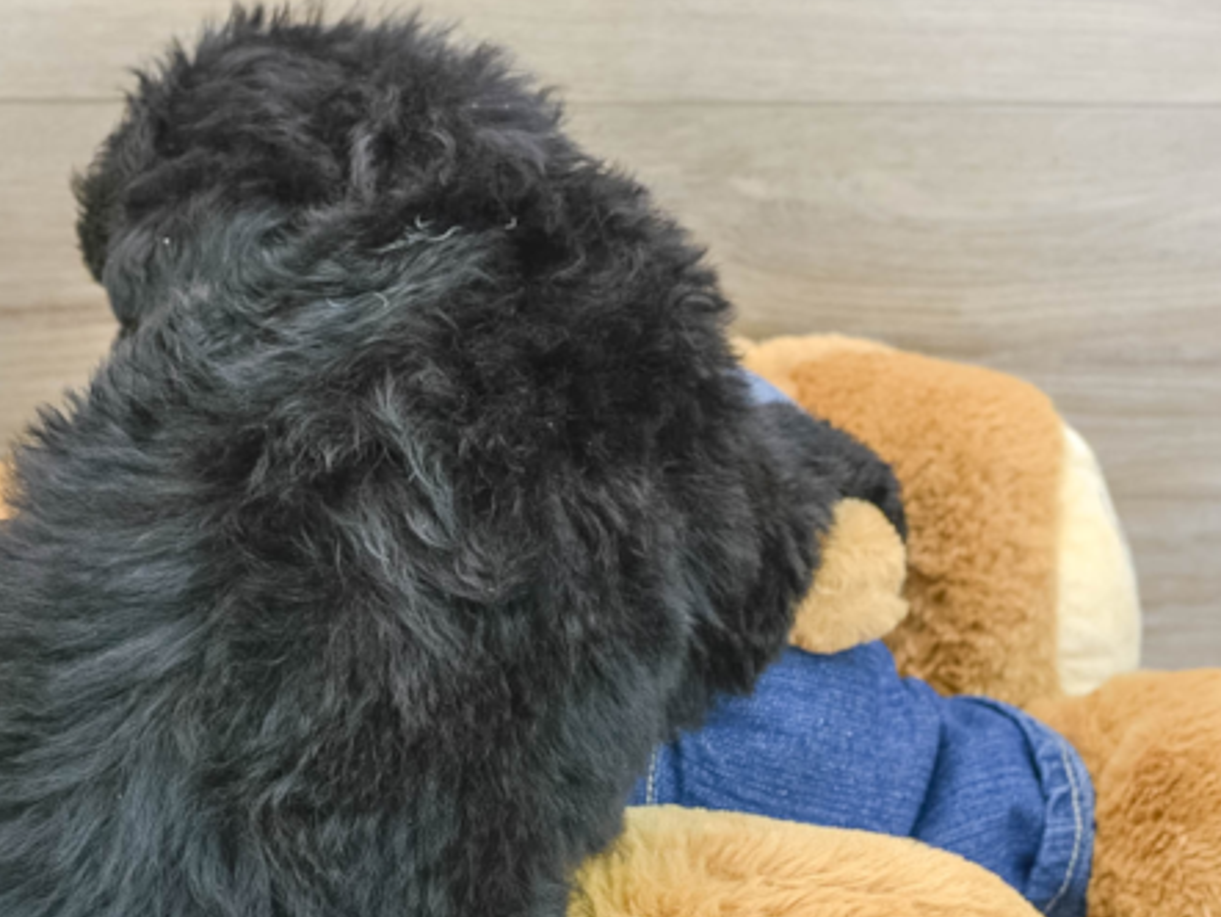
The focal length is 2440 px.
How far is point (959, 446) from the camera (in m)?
0.65
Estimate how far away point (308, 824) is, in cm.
48.0
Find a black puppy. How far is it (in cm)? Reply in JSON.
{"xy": [277, 697], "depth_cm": 48.0}
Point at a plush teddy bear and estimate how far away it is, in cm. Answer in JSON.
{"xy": [747, 868], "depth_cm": 55.4}
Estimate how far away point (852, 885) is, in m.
0.55
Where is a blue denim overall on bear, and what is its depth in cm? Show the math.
Position in the image: (893, 766)
Edge pixels: (711, 711), (1092, 827)
Apparent span = √((1092 − 711)² + (827 − 711)²) = 398 px
Real span ≈ 9.7 cm
Depth = focal length × real span / apparent span = 2440 × 9.7 / 398 = 59.5 cm
